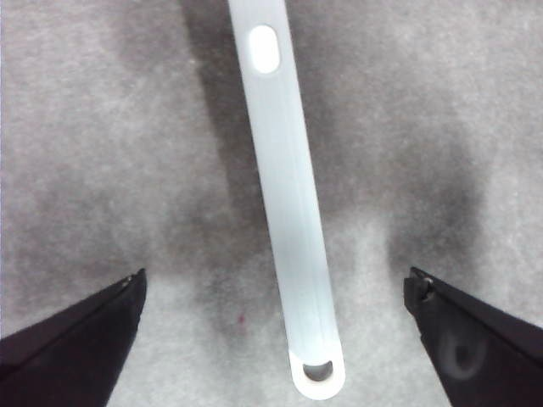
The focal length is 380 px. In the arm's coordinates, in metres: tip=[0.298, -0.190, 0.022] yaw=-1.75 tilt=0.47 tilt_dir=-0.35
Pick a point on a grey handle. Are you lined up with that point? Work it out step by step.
Grey handle: at (284, 213)
Where the gripper would land: (277, 281)
Offset right in the picture ≈ 0.002 m
Offset up in the picture ≈ 0.023 m
Picture right, in the arm's axes = (cos(yaw), sin(yaw)) = (cos(-1.75), sin(-1.75)) = (-0.178, -0.984)
Picture up, in the arm's axes = (-sin(yaw), cos(yaw)) = (0.984, -0.178)
Move = offset right * picture right + offset up * picture up = 0.002 * (-0.178, -0.984) + 0.023 * (0.984, -0.178) = (0.022, -0.006) m
New position = tip + move = (0.298, -0.190) + (0.022, -0.006) = (0.320, -0.196) m
Length of the move = sqrt(0.022^2 + (-0.006)^2) = 0.023 m
Lined up (within 0.02 m)? 0.023 >= 0.02, so no
